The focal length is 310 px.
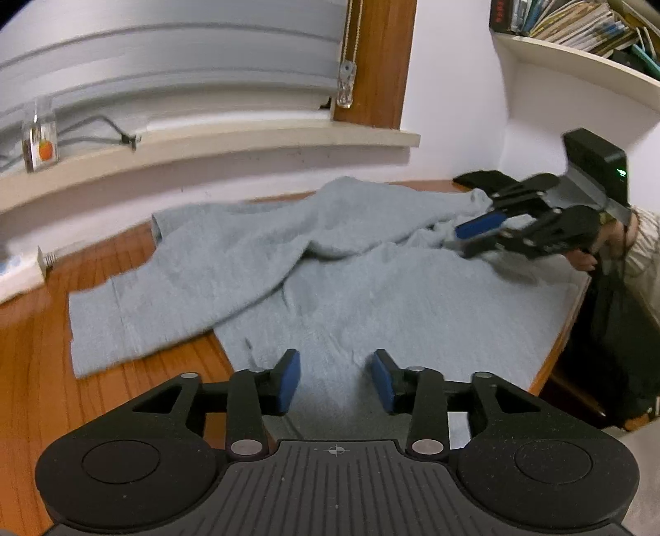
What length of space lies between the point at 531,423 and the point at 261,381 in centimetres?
8.6

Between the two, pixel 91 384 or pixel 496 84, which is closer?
pixel 91 384

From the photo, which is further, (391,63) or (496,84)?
(496,84)

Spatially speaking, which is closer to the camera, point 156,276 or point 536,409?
point 536,409

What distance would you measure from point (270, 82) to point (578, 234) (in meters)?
0.464

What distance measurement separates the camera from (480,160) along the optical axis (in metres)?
0.818

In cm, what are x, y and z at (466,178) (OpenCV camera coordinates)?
(34.0, -27.8, 74.2)

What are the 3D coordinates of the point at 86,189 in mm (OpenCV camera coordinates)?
(-297, -111, 264)

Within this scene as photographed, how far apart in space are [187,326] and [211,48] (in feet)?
1.289

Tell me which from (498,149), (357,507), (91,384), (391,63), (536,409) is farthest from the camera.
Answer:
(498,149)

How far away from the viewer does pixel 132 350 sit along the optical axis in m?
0.172

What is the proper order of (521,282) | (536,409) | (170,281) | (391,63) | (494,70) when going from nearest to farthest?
(536,409) < (170,281) < (521,282) < (391,63) < (494,70)

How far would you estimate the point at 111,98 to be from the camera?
0.897 feet

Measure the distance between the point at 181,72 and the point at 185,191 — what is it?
177 mm

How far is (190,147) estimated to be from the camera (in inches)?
11.82

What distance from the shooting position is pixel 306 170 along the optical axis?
470 millimetres

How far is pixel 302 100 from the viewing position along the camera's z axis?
491 millimetres

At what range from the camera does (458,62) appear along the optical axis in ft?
1.835

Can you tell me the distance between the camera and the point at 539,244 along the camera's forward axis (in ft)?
0.774

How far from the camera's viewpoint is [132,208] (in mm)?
320

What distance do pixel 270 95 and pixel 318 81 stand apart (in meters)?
0.086

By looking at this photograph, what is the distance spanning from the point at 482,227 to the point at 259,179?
0.308 metres

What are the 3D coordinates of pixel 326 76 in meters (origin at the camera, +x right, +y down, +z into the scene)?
(-0.019, -0.366, 0.462)
